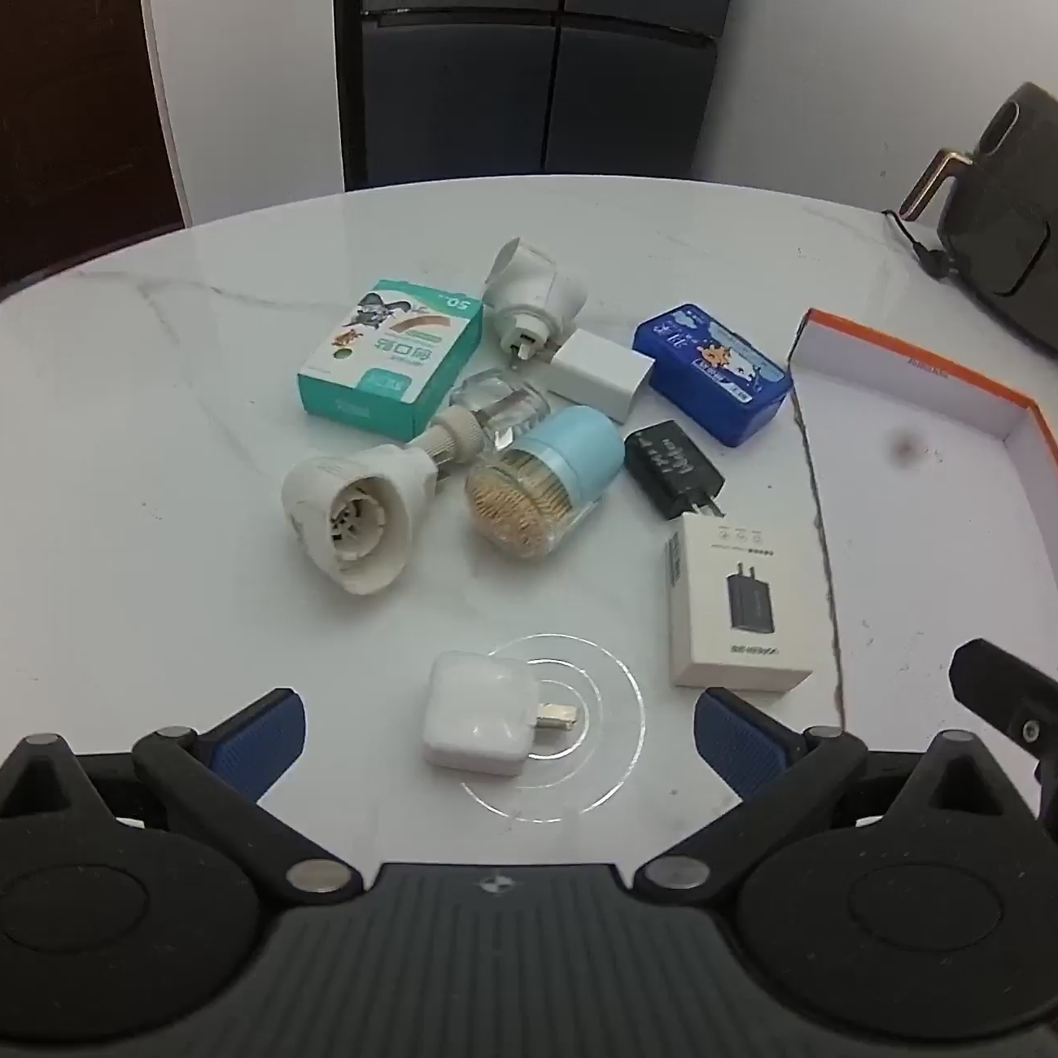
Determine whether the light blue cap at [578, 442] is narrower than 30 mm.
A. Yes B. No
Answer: B
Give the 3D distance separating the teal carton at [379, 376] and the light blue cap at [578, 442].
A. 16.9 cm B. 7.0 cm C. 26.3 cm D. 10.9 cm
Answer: D
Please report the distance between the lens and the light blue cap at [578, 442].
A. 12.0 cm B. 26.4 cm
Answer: B
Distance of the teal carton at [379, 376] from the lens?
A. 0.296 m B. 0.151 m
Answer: A
